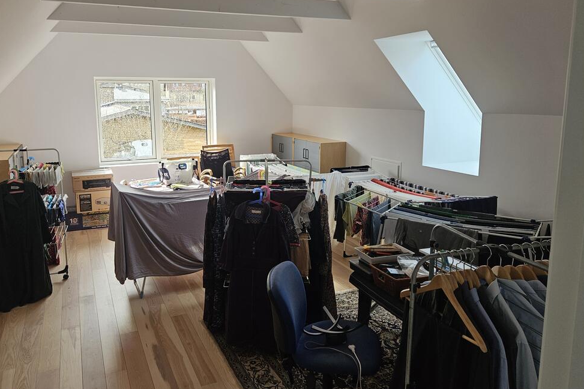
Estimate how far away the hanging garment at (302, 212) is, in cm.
317.0
